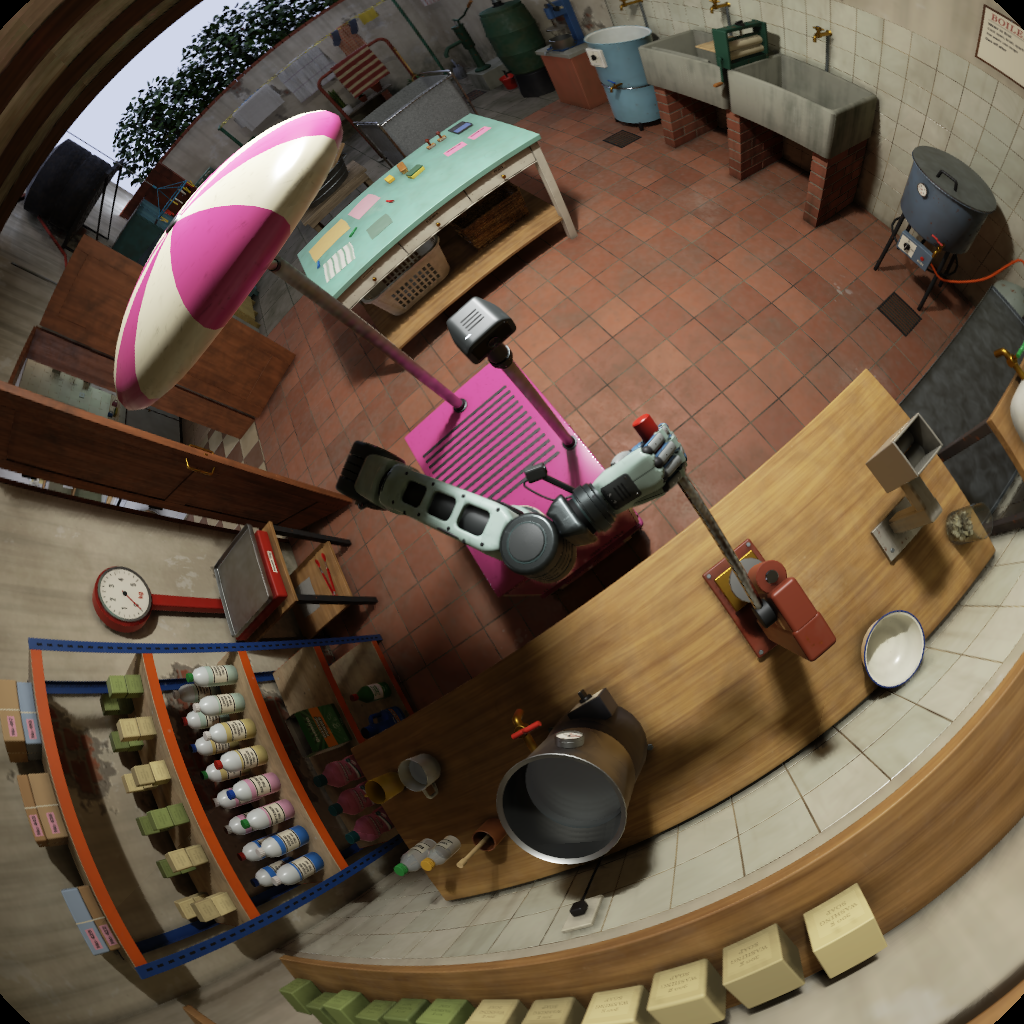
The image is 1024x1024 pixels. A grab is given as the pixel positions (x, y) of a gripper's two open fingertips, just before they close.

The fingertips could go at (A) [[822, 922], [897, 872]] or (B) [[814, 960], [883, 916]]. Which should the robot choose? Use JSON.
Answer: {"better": "B", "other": "finger_hits_object"}

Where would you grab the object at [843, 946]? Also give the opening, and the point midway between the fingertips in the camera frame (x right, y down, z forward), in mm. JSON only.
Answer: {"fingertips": [[807, 952], [882, 909]], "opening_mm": 85, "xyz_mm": [325, 410, 166]}

